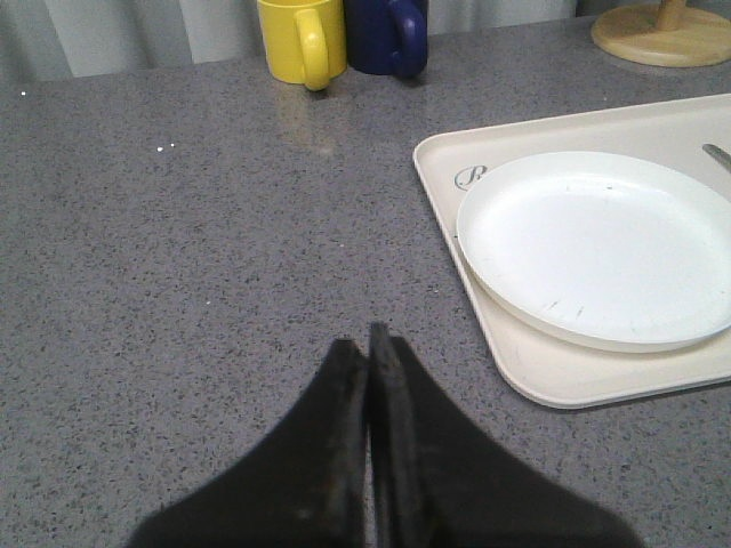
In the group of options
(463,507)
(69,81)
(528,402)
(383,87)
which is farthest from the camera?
(69,81)

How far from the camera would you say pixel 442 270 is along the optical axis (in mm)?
375

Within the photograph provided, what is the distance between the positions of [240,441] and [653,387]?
21.6cm

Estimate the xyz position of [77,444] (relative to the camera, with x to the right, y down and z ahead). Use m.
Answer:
(-0.151, 0.102, 0.295)

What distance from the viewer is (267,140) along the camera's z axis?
51.1 centimetres

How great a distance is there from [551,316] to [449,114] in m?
0.257

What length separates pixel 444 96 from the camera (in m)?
0.555

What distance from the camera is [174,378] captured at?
0.322 meters

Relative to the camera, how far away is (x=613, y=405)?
0.966ft

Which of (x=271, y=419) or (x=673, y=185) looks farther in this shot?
(x=673, y=185)

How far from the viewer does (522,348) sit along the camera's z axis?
1.057 ft

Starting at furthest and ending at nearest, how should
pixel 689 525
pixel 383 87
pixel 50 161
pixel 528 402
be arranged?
1. pixel 383 87
2. pixel 50 161
3. pixel 528 402
4. pixel 689 525

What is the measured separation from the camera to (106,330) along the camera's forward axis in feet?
1.157

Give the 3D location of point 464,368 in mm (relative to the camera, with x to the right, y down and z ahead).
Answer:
(55, 67, 316)

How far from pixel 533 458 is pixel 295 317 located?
0.158 metres

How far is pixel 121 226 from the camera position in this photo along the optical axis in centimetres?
42.9

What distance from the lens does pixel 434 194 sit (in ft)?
1.426

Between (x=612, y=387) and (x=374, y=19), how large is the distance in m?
0.413

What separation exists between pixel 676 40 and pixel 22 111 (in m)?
0.684

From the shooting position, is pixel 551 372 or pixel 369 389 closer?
pixel 369 389

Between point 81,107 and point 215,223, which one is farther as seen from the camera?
point 81,107

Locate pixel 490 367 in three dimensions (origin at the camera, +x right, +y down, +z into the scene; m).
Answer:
(0.070, 0.067, 0.316)

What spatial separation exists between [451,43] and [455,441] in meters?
0.632
